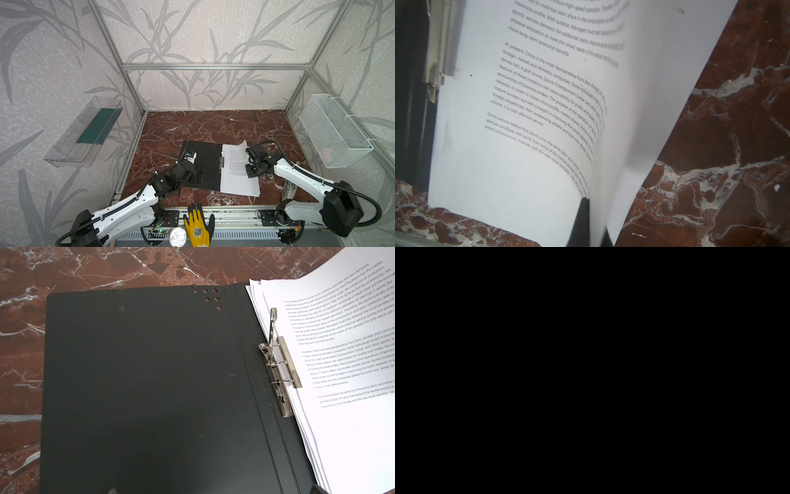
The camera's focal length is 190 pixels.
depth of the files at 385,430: 0.23 m
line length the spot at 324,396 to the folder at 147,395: 0.23 m
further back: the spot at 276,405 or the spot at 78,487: the spot at 276,405
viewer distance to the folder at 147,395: 0.23 m
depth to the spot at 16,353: 0.23 m
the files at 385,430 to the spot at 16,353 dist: 0.46 m
